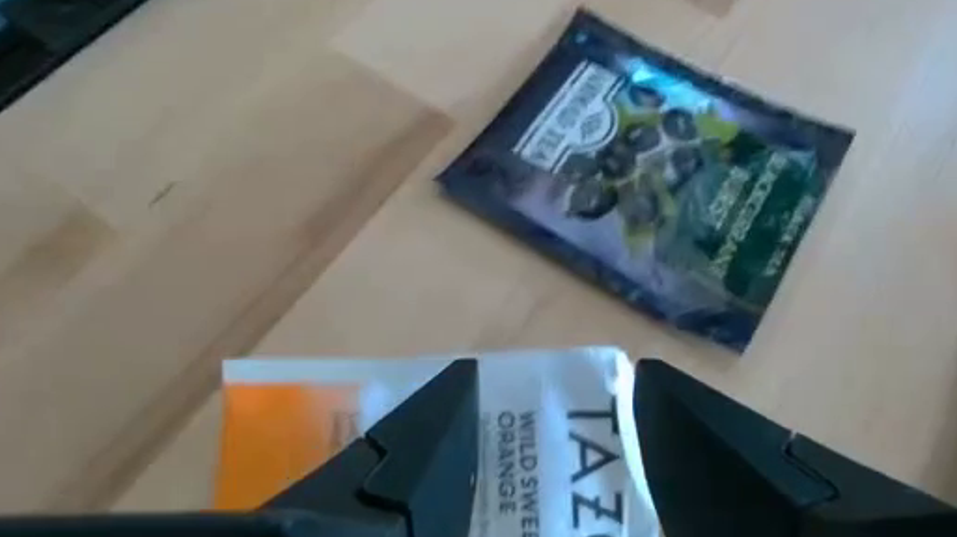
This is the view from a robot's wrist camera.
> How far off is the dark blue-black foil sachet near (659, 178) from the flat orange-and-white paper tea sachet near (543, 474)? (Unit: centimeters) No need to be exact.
roughly 7 centimeters
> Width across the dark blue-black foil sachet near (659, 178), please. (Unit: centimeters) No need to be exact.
That'd be about 7 centimeters.
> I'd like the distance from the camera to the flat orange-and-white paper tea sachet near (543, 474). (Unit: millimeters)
It's 111 millimeters away.
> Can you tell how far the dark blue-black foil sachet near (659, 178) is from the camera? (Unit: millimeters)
About 140 millimeters from the camera.
